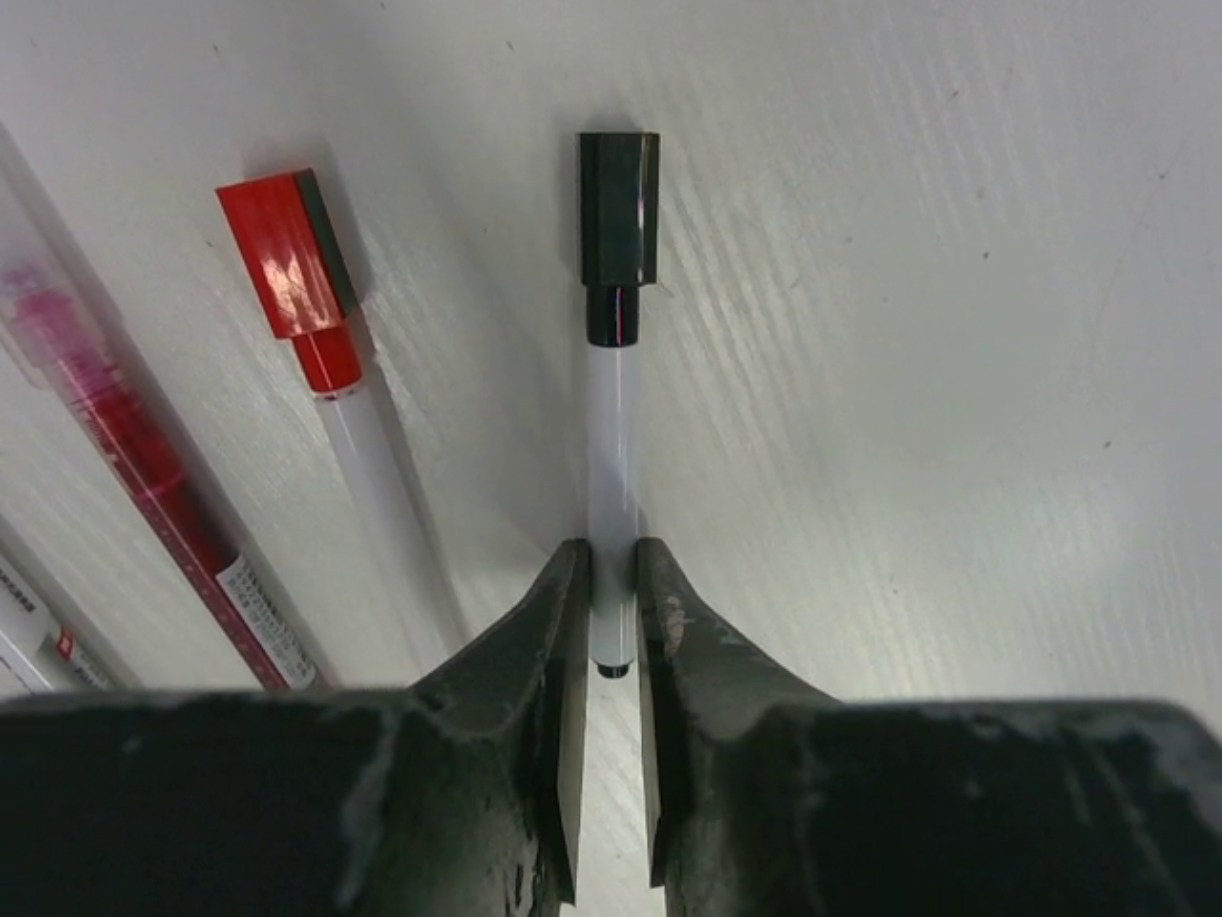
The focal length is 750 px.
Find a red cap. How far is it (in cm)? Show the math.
Location: (277, 211)
Edges: (264, 179), (335, 389)
Apparent size = √((335 - 264)² + (389 - 179)²) = 222 px
True size ≈ 3.3 cm
Distance from the camera = focal length · true size / apparent size = 750 · 3.3 / 222 = 11.1 cm
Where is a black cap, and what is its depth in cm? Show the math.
Location: (617, 161)
Edges: (620, 134), (620, 285)
Apparent size = 285 - 134 = 151 px
True size ≈ 2.3 cm
Distance from the camera = focal length · true size / apparent size = 750 · 2.3 / 151 = 11.4 cm
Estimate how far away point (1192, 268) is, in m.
0.139
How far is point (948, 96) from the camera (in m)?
0.122
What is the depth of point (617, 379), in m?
0.130
